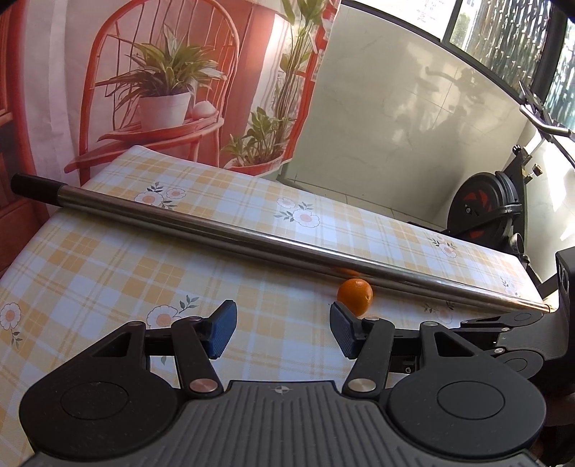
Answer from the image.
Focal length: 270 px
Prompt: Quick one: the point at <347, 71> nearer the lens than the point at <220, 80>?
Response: no

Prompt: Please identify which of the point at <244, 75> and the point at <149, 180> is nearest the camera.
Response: the point at <149, 180>

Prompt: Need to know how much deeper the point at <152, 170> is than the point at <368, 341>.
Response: around 28.6cm

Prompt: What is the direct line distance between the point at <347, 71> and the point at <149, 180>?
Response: around 108.5cm

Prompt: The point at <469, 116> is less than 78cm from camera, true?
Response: no

